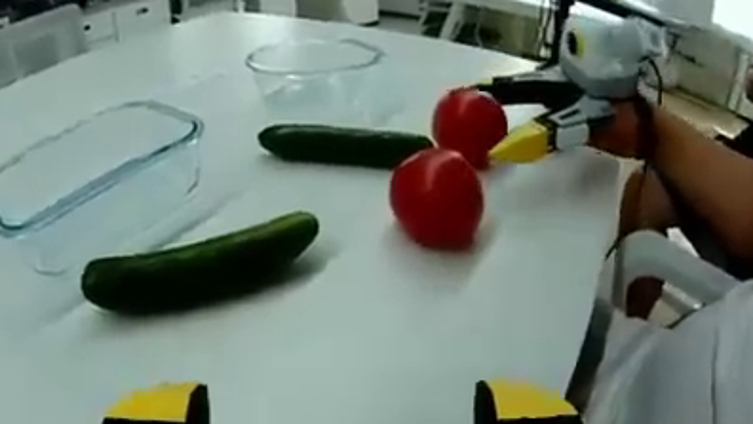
[request] For an observer opposite the camera and looking at it, does the tomato @ 434,183 appear to the right of the cucumber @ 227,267?
[reply] no
[request] The tomato @ 434,183 is not as close as the cucumber to which side edge of the photo, right or left?
[reply] left
[request] After a quarter turn clockwise of the image, which of the cucumber or the tomato @ 434,183 lies closer to the right edge?
[reply] the tomato
[request] If this photo were rotated 180 degrees, which side would the container @ 105,181 be on, left or right?
[reply] right
